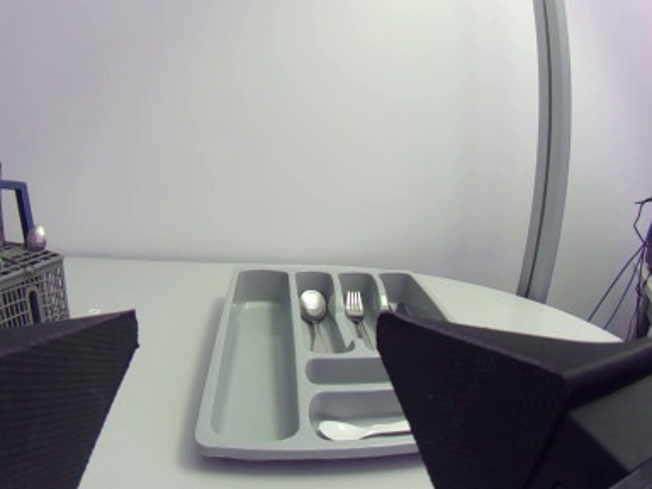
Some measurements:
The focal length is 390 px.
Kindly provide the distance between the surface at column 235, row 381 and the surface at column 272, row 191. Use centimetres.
about 47.2 centimetres
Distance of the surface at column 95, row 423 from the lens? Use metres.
about 0.069 metres
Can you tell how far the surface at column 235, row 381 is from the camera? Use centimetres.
about 39.2 centimetres
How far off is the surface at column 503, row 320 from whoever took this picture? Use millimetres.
about 585 millimetres
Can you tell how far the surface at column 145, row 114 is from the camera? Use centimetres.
about 69.1 centimetres
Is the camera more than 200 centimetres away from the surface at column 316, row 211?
no
